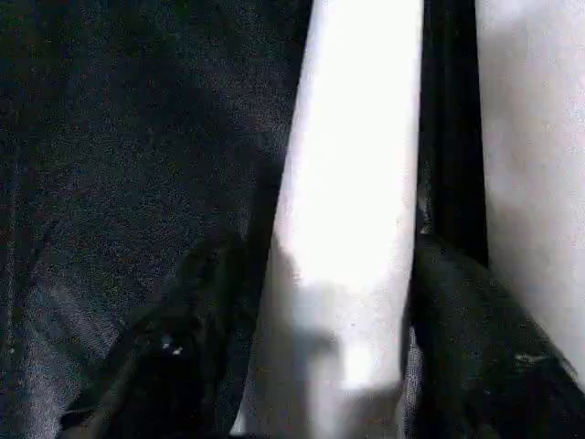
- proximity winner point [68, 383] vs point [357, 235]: Point [357, 235].
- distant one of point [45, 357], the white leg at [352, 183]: Point [45, 357].
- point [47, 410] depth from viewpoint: 119 millimeters.
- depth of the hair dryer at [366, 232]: Not in this picture.
